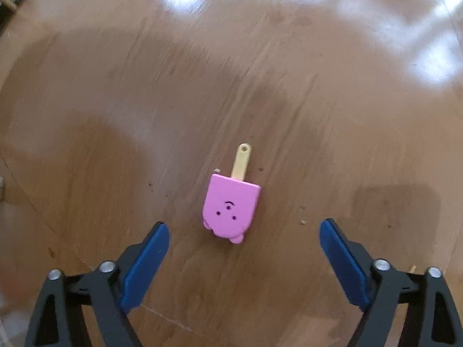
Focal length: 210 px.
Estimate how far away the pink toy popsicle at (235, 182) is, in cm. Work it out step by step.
Physical size ≈ 6.7 cm
Edge pixels: (220, 236), (247, 143)
Size in pixels = √((247 - 220)² + (236 - 143)²) = 97 px
Distance from the camera = focal length × physical size / size in pixels = 210 × 6.7 / 97 = 14.5 cm
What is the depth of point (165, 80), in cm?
16.0
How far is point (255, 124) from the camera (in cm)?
15.4
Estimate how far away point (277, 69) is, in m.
0.16
